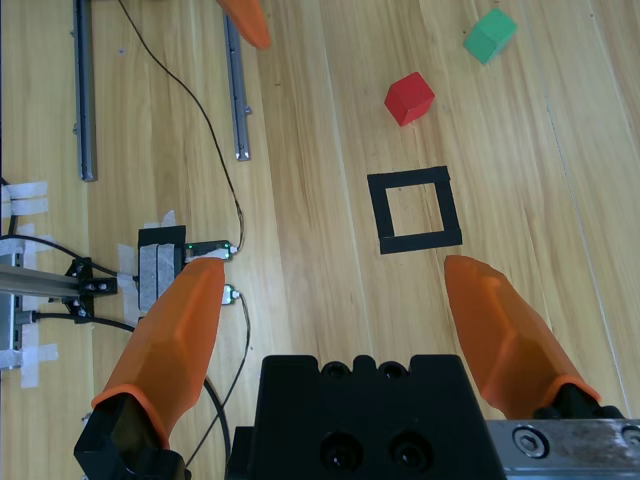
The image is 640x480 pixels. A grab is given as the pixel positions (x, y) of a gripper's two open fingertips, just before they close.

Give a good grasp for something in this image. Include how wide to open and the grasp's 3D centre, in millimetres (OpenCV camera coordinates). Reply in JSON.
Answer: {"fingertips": [[378, 121], [439, 94]], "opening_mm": 88, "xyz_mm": [114, -178, 497]}

